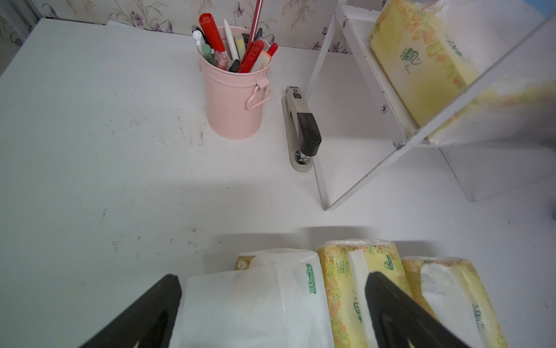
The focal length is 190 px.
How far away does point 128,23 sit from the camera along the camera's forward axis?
0.418m

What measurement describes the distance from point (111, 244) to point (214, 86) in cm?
21.2

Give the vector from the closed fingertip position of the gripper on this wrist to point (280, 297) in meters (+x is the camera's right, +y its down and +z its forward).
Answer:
(0.006, 0.062, 0.092)

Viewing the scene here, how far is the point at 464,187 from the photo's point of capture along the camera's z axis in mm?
362

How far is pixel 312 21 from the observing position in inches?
18.51

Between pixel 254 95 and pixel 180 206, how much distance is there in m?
0.168

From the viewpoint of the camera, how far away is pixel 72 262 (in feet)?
0.693

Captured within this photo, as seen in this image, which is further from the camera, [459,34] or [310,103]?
[310,103]

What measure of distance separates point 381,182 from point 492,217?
20.9cm

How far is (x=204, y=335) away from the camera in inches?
6.60

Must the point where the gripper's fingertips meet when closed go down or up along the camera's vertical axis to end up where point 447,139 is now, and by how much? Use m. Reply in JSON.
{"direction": "up", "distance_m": 0.073}

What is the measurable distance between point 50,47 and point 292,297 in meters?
0.537

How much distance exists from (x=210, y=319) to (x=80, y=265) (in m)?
0.161

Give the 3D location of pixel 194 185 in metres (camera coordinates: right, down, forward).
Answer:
(-0.113, 0.019, 0.274)

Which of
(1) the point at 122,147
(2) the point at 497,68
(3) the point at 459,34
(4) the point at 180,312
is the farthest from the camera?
(1) the point at 122,147

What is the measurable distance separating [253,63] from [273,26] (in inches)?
11.68

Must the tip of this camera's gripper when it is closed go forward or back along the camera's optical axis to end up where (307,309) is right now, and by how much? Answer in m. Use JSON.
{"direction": "forward", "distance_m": 0.092}

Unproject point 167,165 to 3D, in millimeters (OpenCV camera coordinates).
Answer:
(-153, -8, 280)

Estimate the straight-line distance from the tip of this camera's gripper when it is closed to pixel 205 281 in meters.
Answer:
0.127

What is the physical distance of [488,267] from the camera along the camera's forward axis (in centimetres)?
29.7

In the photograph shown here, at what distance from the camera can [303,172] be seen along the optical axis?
12.36 inches

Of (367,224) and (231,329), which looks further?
(367,224)

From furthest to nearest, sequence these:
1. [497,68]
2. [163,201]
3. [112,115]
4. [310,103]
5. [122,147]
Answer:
[310,103], [112,115], [122,147], [163,201], [497,68]

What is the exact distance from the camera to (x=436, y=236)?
12.05 inches

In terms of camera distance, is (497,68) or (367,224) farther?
(367,224)

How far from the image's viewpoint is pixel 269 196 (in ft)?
0.940

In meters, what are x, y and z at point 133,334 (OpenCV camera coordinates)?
(-0.048, 0.052, 0.066)
